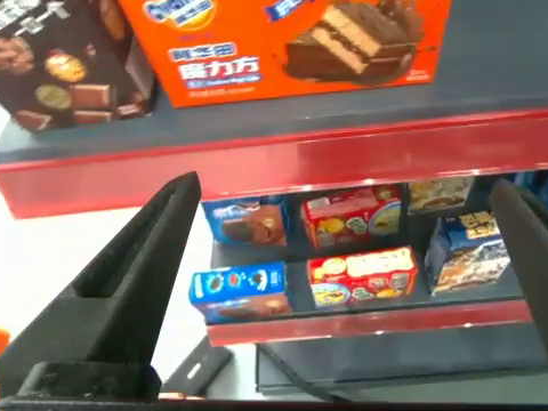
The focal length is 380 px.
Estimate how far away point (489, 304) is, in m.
0.573
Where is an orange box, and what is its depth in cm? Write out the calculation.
Position in the image: (238, 50)
Endpoints: (146, 53), (438, 53)
Apparent size = 438 - 146 = 292 px
Real size ≈ 17.2 cm
Depth = focal length · real size / apparent size = 380 · 17.2 / 292 = 22.4 cm
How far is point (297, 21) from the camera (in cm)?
20.7
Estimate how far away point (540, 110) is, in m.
0.230
